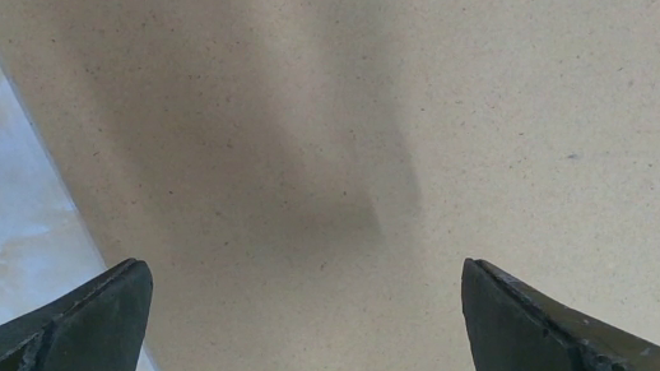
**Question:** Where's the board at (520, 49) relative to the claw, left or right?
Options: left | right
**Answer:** right

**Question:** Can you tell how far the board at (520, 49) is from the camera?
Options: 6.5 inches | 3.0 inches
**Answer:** 6.5 inches

